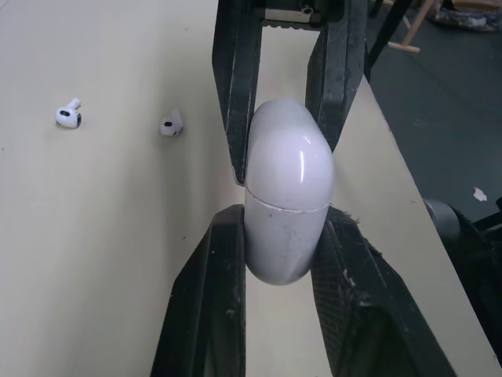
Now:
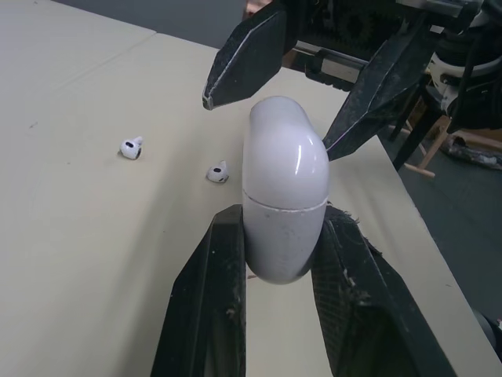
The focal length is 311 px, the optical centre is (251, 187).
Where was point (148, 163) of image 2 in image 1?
[92, 129]
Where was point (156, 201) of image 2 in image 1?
[109, 174]
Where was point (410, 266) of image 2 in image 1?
[378, 193]
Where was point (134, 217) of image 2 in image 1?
[89, 199]
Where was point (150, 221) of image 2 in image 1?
[107, 200]
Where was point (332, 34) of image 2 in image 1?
out of view
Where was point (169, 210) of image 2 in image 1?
[124, 182]
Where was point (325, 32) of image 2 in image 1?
out of view
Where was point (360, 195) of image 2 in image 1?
hidden
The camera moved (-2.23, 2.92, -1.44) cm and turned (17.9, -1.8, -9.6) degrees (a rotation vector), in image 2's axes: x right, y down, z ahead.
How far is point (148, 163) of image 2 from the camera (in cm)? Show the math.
In image 1: (92, 129)
Lens distortion: small
Without the rotation = (92, 129) rotated by (-17.9, 1.8, 9.6) degrees = (111, 203)
Parallax in y = 203 − 163 = 40 px
Pixels from centre = 203 − 187 = 16 px
Depth = (focal length × move down − pixels from centre × move ahead) ÷ parallax = (311 × 2.92 − 16 × (-1.44)) ÷ 40 = (908.12 − (-23.04)) ÷ 40 = 931.16 ÷ 40 = 23.3 cm
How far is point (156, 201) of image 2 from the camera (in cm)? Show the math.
In image 1: (109, 174)
Lens distortion: small
Without the rotation = (109, 174) rotated by (-17.9, 1.8, 9.6) degrees = (113, 249)
Parallax in y = 249 − 201 = 48 px
Pixels from centre = 249 − 187 = 62 px
Depth = (focal length × move down − pixels from centre × move ahead) ÷ parallax = (311 × 2.92 − 62 × (-1.44)) ÷ 48 = (908.12 − (-89.28)) ÷ 48 = 997.4 ÷ 48 = 20.8 cm
